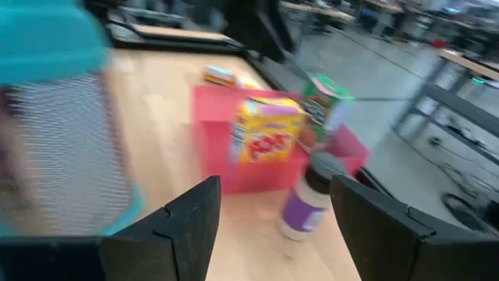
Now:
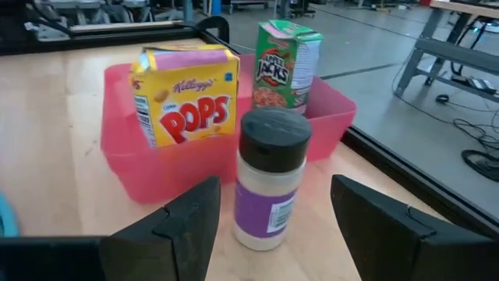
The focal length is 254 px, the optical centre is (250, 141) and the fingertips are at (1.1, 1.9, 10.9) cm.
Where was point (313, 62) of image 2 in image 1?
[344, 115]
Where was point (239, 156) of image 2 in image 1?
[302, 179]
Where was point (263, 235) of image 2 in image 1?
[298, 229]
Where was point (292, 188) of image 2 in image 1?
[327, 204]
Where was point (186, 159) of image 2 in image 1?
[254, 170]
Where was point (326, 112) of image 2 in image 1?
[346, 154]
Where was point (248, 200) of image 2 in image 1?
[298, 205]
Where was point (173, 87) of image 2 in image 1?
[262, 125]
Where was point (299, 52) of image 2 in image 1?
[336, 106]
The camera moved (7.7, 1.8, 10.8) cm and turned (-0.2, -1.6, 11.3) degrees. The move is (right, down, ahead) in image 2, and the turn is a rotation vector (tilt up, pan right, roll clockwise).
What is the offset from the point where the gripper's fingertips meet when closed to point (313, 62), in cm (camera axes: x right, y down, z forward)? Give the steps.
Same point in image 1: (344, 115)
Lens distortion: small
With the camera's turn undone = (344, 115) rotated by (0.2, 1.6, -11.3) degrees = (345, 95)
Shift in y = 95 − 62 = 33 px
Pixels from centre = 95 − 141 = -46 px
Depth = (focal length × move down − pixels from centre × move ahead) / shift = (254 × 1.8 − (-46) × 10.8) / 33 = (457.2 − (-496.8)) / 33 = 954 / 33 = 28.9 cm
Right of the camera = (x − centre x) × depth / focal length = (313 − 250) × 28.9 / 254 = 7.2 cm
Down from the camera = (y − centre y) × depth / focal length = (62 − 141) × 28.9 / 254 = -9.0 cm
From the fingertips = (right, down, depth) − fingertips = (7.2, -9.0, 28.9) − (1.1, 1.9, 10.9) = (6.1, -10.9, 18.0) cm
If I closed now, would that point be between the fingertips? no
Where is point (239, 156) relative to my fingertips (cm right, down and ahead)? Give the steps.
Same point in image 1: (302, 179)
Lens distortion: small
With the camera's turn undone = (302, 179) rotated by (0.2, 1.6, -11.3) degrees = (316, 167)
Shift in x = 316 − 239 = 77 px
Pixels from centre = 316 − 250 = 66 px
Depth = (focal length × move right − pixels from centre × move ahead) / shift = (254 × 7.7 − 66 × 10.8) / 77 = (1955.8 − 712.8) / 77 = 1243 / 77 = 16.1 cm
Right of the camera = (x − centre x) × depth / focal length = (239 − 250) × 16.1 / 254 = -0.7 cm
Down from the camera = (y − centre y) × depth / focal length = (156 − 141) × 16.1 / 254 = 1.0 cm
From the fingertips = (right, down, depth) − fingertips = (-0.7, 1.0, 16.1) − (1.1, 1.9, 10.9) = (-1.8, -0.9, 5.2) cm
If I closed now, would that point be between the fingertips? no
